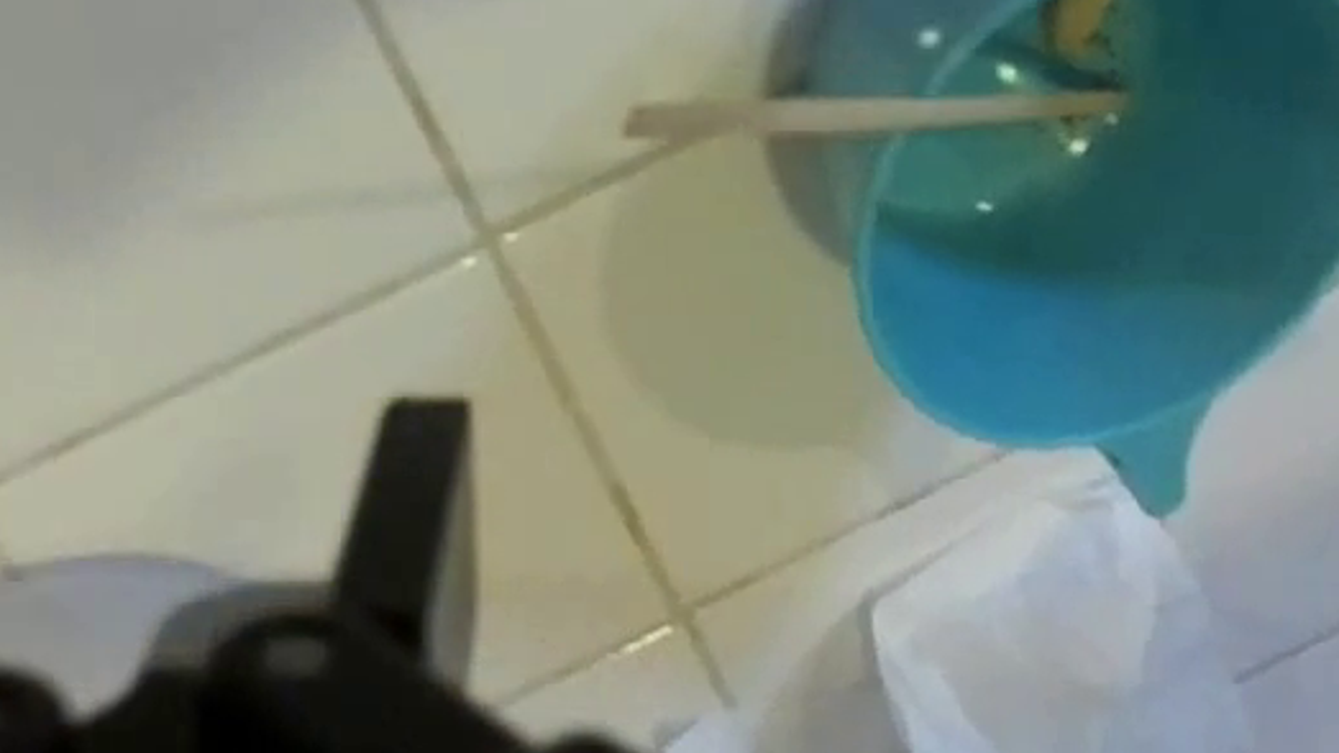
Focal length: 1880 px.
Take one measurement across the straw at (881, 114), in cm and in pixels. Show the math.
Real size ≈ 9.8 cm
Edge pixels: (625, 121), (1117, 109)
Apparent size = √((1117 - 625)² + (121 - 109)²) = 492 px
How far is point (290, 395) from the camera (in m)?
0.359
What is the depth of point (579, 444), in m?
0.385
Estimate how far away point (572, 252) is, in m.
0.361
